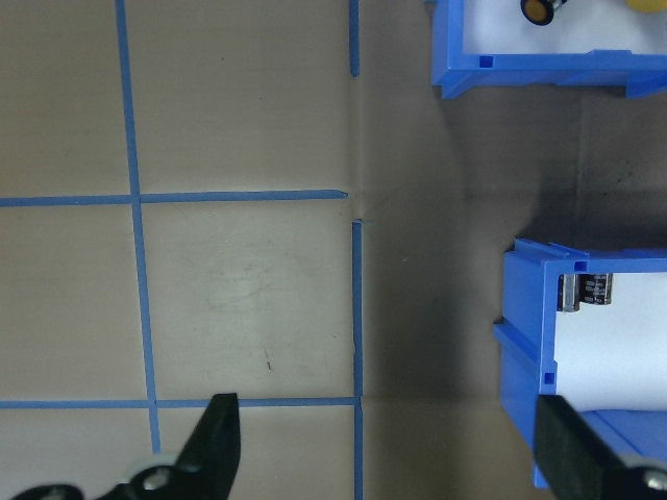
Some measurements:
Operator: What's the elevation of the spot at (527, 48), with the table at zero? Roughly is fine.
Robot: It's 18 mm up.
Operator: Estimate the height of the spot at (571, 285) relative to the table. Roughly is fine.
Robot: Its height is 64 mm.
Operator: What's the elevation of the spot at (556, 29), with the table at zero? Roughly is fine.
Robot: It's 16 mm up.
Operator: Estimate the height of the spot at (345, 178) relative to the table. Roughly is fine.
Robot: Its height is 0 mm.
